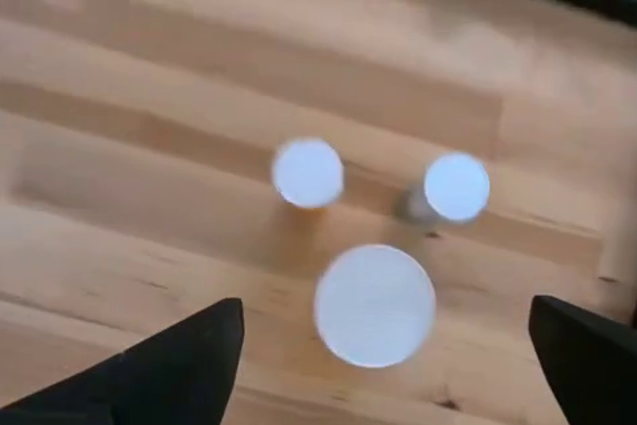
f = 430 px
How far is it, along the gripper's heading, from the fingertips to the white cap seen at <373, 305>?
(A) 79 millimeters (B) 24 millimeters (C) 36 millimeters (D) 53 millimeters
(C)

